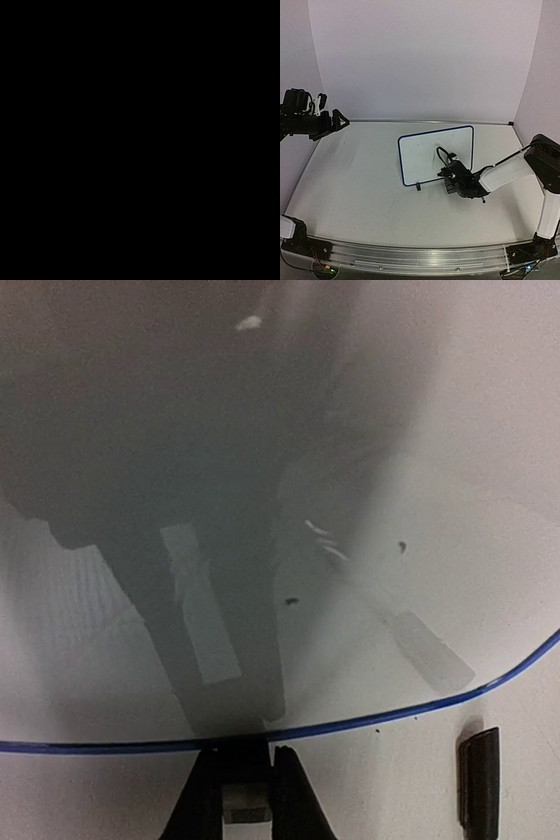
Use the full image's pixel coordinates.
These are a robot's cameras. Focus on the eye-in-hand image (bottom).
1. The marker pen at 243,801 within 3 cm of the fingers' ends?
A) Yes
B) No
A)
